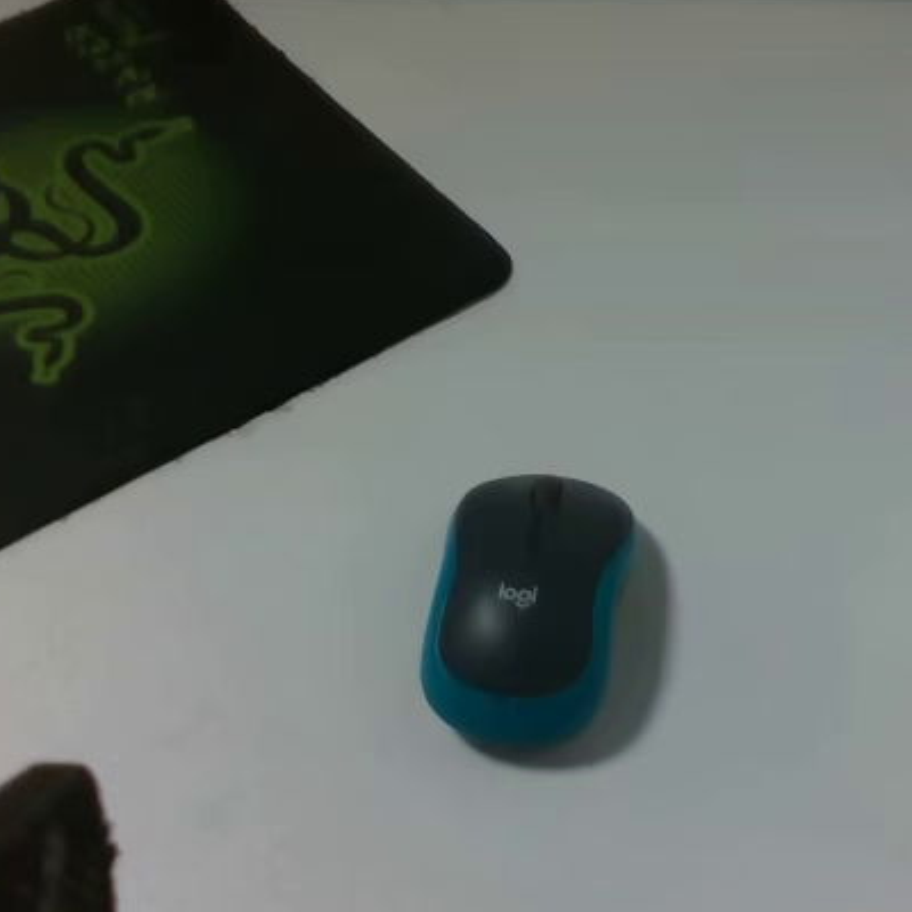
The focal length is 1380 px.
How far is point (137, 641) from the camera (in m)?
0.427
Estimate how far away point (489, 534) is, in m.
0.405
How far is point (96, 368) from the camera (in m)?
0.497
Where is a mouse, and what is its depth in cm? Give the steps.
Pixel: (539, 543)
Endpoints: (436, 593), (612, 629)
Size in pixels = √((612 - 436)² + (629 - 593)²) = 180 px
Physical size ≈ 5.2 cm
Depth = focal length × physical size / size in pixels = 1380 × 5.2 / 180 = 39.9 cm
